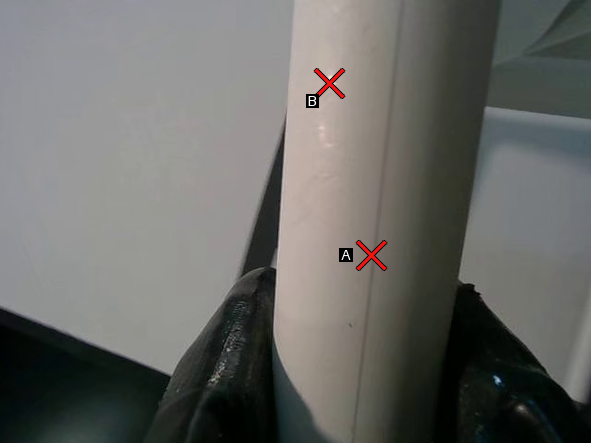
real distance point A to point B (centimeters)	3
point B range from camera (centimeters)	6
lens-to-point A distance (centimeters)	6
